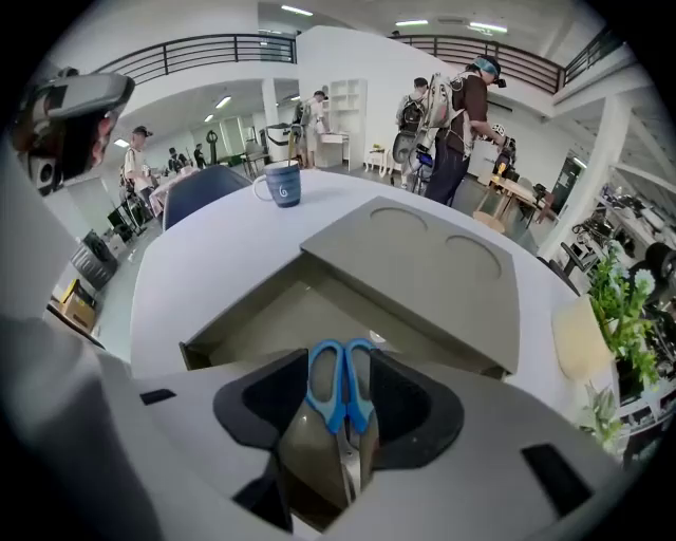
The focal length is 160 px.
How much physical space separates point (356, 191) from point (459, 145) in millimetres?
1146

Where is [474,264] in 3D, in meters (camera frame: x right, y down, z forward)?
(0.154, -0.008, 0.149)

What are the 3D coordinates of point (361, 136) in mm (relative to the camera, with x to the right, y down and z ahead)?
(469, -2779, 2689)

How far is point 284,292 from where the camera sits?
0.179 meters

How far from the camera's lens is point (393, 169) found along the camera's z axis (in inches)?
115.50

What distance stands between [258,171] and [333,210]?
447.0 centimetres

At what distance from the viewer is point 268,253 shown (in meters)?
0.233

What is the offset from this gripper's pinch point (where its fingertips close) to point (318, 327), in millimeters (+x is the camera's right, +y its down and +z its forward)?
(-14, 3, 50)

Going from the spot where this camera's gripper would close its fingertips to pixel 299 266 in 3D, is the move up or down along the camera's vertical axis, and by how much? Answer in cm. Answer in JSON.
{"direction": "up", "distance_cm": 5.9}

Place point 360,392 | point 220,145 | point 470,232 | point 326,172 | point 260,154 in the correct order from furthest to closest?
1. point 220,145
2. point 260,154
3. point 326,172
4. point 470,232
5. point 360,392

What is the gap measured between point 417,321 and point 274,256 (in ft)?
0.669

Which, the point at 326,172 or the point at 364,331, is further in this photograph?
the point at 326,172

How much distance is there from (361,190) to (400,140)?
7.011ft

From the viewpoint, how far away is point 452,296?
12.3 centimetres

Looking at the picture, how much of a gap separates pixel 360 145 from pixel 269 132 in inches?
78.32

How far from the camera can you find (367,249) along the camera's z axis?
6.44 inches

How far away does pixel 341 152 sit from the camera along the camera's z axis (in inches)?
129.39

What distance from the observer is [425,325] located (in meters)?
0.118

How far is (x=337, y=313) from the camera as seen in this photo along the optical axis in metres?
0.165

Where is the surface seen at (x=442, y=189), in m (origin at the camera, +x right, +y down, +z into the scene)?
(0.805, -0.645, 1.041)

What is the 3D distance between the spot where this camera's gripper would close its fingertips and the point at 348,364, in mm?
33

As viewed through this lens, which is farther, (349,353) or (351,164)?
(351,164)

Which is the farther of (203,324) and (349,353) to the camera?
(203,324)

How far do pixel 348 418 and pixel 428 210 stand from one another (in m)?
0.402

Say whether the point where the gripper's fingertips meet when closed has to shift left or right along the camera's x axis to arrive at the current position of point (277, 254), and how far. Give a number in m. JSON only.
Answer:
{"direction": "left", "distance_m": 0.086}

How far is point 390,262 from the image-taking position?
151 millimetres

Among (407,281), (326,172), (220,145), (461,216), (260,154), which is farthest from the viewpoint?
(220,145)
